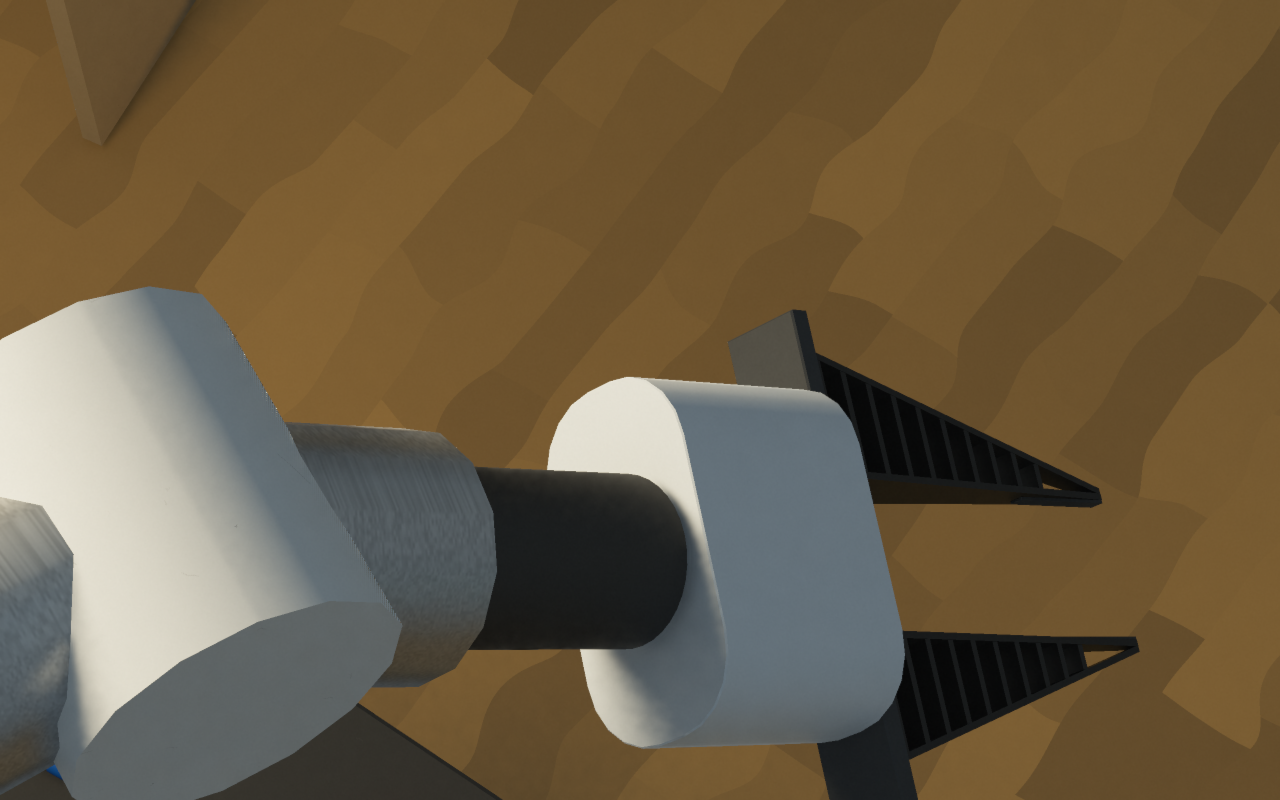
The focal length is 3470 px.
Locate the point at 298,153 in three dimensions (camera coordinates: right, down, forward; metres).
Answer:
(-0.218, -0.158, 2.220)

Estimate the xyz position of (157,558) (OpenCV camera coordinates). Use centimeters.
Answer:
(-9.4, 3.1, 67.3)

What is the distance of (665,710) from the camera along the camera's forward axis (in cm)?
80.0

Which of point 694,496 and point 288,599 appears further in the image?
point 694,496

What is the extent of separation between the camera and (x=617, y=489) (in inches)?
31.09

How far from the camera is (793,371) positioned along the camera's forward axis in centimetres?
86.1

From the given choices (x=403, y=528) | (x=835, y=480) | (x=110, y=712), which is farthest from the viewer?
(x=835, y=480)

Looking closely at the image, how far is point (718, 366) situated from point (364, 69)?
0.313 m

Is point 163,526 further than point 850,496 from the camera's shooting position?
No

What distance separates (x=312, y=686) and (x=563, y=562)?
8.0cm

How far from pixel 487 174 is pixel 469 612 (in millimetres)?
1487

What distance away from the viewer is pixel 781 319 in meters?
0.864

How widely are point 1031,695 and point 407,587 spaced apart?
22.0 cm

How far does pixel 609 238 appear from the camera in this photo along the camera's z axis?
86.36 inches

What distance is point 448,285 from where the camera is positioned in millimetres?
2178

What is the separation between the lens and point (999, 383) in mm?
2149

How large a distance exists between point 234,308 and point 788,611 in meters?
1.399

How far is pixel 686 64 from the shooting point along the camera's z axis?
2.252m

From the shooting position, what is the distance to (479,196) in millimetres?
2207

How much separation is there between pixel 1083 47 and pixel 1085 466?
302mm

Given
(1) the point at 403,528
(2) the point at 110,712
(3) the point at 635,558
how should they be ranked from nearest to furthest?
1. (2) the point at 110,712
2. (1) the point at 403,528
3. (3) the point at 635,558

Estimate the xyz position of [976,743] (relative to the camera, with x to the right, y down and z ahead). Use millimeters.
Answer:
(198, 202, 2043)

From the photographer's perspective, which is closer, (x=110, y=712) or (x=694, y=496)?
(x=110, y=712)
